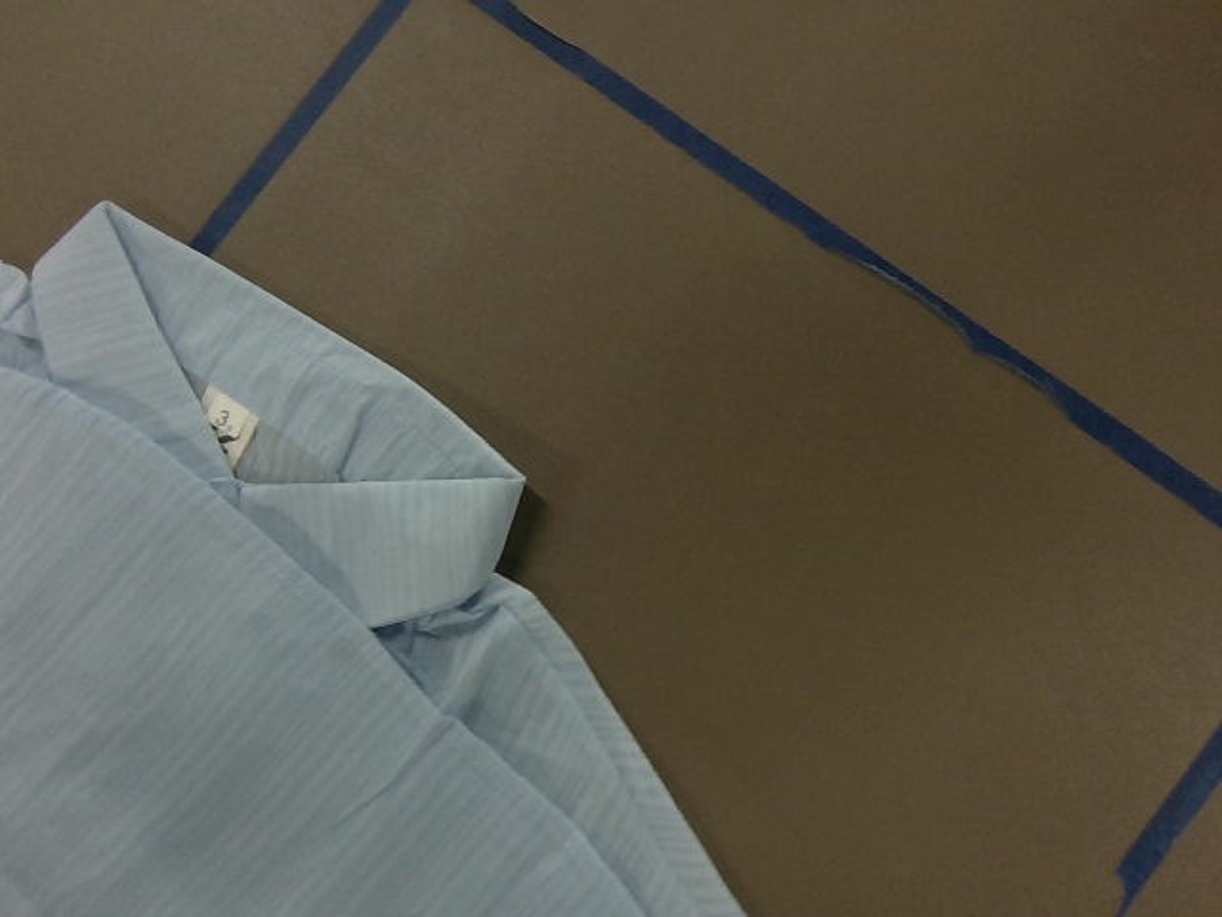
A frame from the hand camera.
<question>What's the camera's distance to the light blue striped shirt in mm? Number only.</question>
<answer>319</answer>
